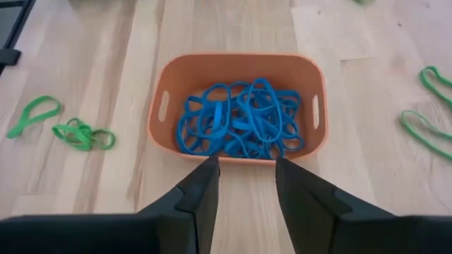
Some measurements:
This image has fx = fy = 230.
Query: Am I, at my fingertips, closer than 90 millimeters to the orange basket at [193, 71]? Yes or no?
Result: no
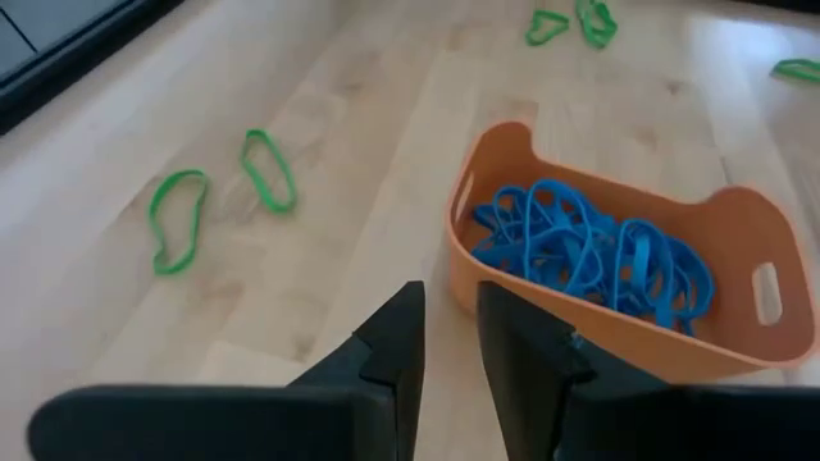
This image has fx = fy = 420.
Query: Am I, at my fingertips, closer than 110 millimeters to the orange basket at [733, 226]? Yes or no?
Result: no
